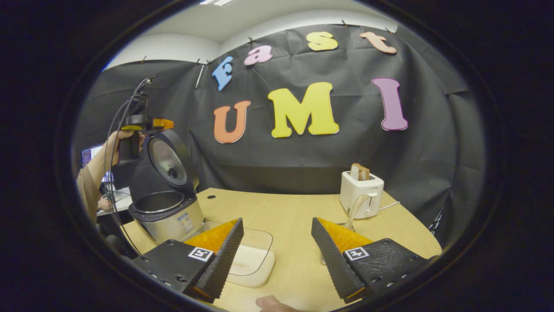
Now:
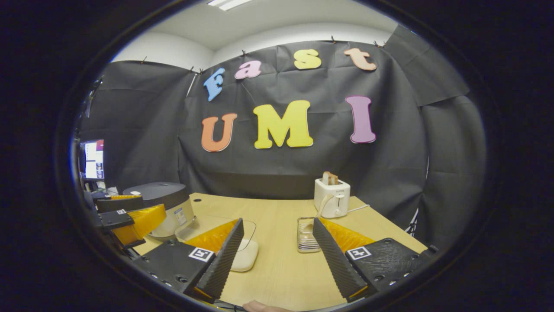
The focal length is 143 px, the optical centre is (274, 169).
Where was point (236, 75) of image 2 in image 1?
[246, 61]
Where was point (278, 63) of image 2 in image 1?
[291, 46]
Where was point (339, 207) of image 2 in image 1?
[370, 206]
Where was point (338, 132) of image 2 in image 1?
[367, 117]
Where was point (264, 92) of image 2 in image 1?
[278, 76]
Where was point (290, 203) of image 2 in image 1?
[314, 199]
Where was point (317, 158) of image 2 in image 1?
[344, 147]
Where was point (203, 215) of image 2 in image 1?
[218, 214]
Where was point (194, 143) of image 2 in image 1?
[207, 135]
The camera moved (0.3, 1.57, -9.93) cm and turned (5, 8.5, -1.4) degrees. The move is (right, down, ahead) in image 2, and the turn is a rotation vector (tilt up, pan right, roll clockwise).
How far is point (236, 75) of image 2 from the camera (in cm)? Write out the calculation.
In image 1: (246, 61)
Lens distortion: too large to triangulate
Estimated depth ≈ 87.1 cm
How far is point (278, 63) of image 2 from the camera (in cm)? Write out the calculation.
In image 1: (291, 46)
Lens distortion: too large to triangulate
Estimated depth ≈ 76.7 cm
